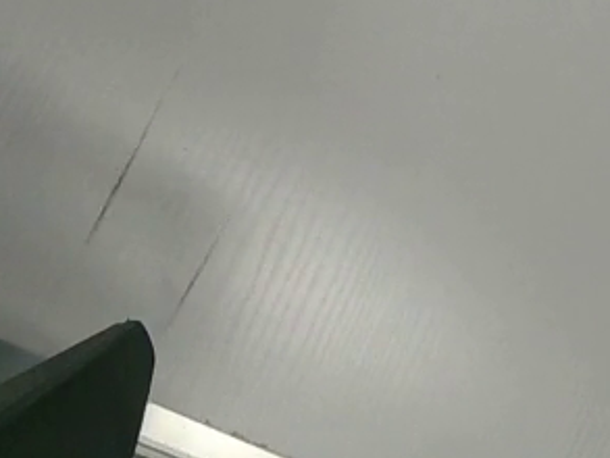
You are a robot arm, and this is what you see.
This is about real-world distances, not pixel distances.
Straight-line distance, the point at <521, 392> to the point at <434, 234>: 3.3 inches.
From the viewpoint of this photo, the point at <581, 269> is 14.3 inches away.
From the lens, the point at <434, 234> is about 13.5 inches away.
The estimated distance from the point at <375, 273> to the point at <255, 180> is 2.5 inches.
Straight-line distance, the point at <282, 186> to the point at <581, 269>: 5.7 inches.
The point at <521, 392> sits 14.2 inches from the camera.
